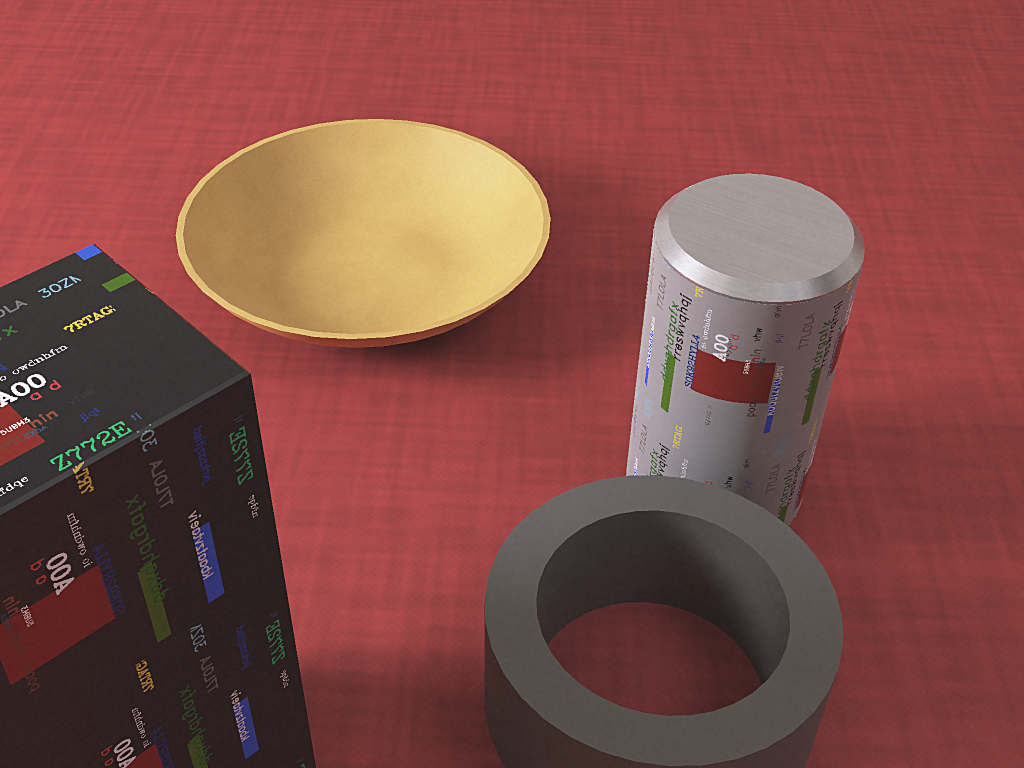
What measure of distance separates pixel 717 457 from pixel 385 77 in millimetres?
365

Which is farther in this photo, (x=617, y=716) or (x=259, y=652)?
(x=617, y=716)

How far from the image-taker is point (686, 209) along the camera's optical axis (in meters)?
0.407

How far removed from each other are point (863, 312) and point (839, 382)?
4.9cm

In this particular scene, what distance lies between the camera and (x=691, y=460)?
43.3 cm

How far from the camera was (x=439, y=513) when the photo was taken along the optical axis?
47.3 cm

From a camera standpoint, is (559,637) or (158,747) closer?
(158,747)

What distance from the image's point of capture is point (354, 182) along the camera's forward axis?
60.9cm

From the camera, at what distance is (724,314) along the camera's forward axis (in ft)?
1.270

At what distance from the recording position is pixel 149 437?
261 millimetres

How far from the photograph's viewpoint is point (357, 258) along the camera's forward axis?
578 millimetres

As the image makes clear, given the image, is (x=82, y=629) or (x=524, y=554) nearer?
(x=82, y=629)

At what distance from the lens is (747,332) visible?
389 millimetres

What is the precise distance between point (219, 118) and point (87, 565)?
0.445 meters

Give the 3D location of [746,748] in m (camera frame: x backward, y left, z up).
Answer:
(-0.350, -0.064, -0.100)

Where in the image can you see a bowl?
(363,231)

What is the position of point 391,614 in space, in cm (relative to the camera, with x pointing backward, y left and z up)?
(-43.9, 4.1, -7.9)

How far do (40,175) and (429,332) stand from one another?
0.818ft
